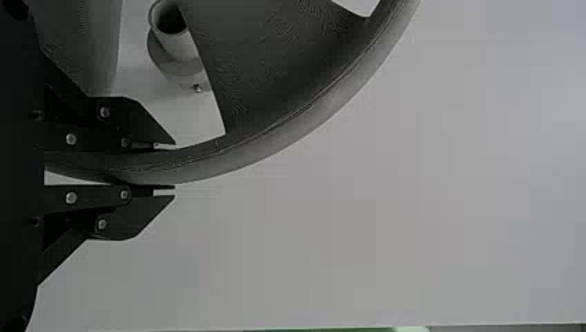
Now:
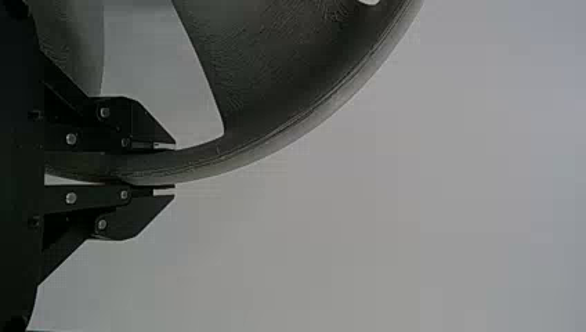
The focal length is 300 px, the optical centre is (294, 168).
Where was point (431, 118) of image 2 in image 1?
[362, 154]
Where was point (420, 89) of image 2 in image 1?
[352, 135]
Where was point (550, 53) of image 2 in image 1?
[441, 101]
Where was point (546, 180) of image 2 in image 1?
[451, 189]
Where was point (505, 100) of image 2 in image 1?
[413, 136]
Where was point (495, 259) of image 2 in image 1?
[422, 250]
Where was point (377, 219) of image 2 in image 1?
[332, 229]
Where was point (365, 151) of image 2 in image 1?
[318, 182]
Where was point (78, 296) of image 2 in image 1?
[121, 306]
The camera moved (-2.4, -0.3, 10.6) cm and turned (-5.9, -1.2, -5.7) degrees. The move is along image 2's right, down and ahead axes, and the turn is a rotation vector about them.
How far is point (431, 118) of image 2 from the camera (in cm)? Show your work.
In image 1: (362, 154)
Lens distortion: small
Corrected for the turn = (362, 154) rotated by (5.9, 1.2, 5.7) degrees = (372, 130)
Parallax in x = 372 - 431 = -59 px
Pixels from centre = 372 - 294 = 78 px
Depth = (focal length * move right - pixels from centre * move ahead) / parallax = (300 * (-2.4) - 78 * 10.6) / (-59) = (-720 - 826.8) / (-59) = -1546.8 / (-59) = 26.2 cm
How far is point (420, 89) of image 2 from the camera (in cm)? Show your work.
In image 1: (352, 135)
Lens distortion: small
Corrected for the turn = (352, 135) rotated by (5.9, 1.2, 5.7) degrees = (364, 110)
Parallax in x = 364 - 420 = -56 px
Pixels from centre = 364 - 294 = 70 px
Depth = (focal length * move right - pixels from centre * move ahead) / parallax = (300 * (-2.4) - 70 * 10.6) / (-56) = (-720 - 742) / (-56) = -1462 / (-56) = 26.1 cm
